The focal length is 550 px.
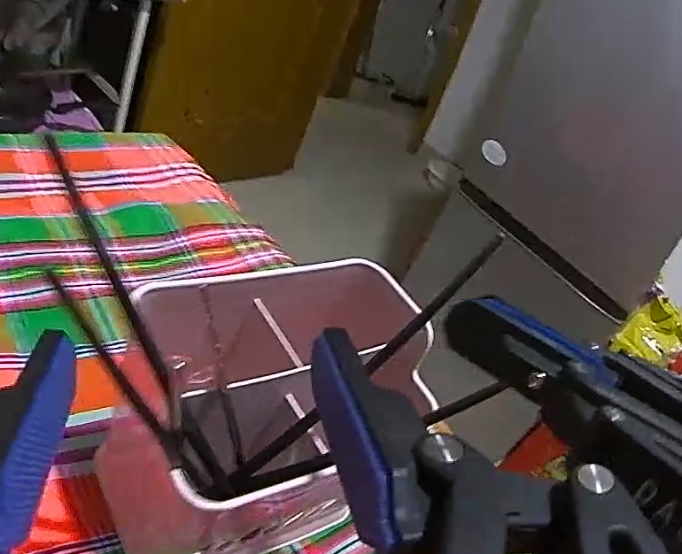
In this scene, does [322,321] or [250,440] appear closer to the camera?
[250,440]

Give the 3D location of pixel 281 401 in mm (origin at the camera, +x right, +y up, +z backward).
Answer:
(-27, -60, -258)

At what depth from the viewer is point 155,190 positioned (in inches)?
21.13

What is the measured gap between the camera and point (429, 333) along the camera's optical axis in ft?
0.947

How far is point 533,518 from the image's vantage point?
0.080 metres

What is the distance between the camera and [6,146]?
489 millimetres

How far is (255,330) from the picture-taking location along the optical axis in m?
0.274

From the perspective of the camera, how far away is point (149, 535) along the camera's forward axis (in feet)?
0.766

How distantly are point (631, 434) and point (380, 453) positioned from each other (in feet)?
0.231

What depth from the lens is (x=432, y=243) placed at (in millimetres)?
1258

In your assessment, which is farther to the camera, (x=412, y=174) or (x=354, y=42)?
(x=354, y=42)

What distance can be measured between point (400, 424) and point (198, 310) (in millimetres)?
174

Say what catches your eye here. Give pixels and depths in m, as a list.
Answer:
- fridge (624, 87): 0.903 m
- pink divided utensil bin (341, 292): 0.310 m

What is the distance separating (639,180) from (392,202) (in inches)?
63.74

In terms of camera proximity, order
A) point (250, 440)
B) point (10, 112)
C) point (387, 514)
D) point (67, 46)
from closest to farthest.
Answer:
point (387, 514), point (250, 440), point (10, 112), point (67, 46)

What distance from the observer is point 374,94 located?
3.635m

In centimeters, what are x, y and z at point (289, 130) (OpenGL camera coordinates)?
(-19.7, 58.1, -211.7)

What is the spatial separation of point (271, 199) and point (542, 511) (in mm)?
2041
